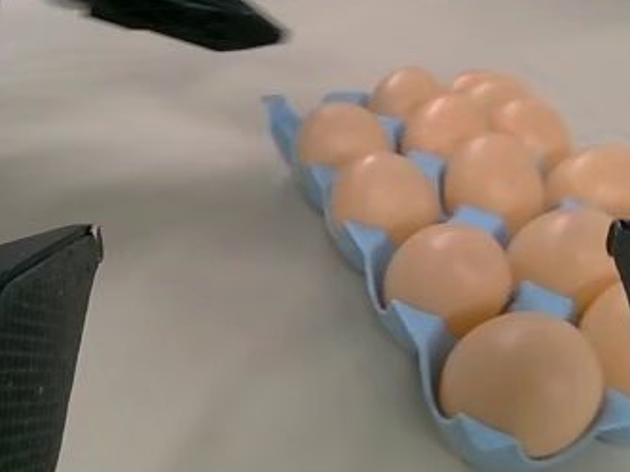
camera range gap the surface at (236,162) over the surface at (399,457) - 5.9in.
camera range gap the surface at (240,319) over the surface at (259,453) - 2.1in.
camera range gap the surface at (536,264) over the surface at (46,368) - 6.9in.
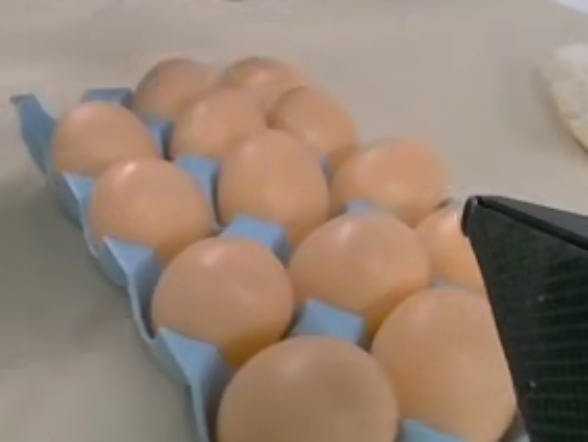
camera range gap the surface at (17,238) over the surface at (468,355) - 3.0in.
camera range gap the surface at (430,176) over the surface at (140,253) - 2.9in.
